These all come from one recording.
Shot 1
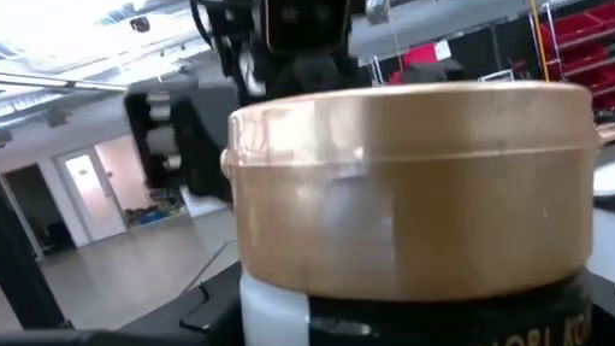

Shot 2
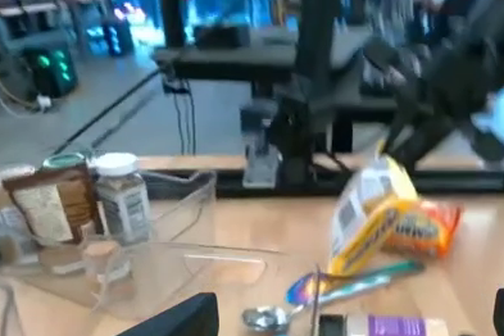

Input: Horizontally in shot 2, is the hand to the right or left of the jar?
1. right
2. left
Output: 1.
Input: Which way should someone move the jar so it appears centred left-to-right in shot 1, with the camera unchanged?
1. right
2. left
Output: 2.
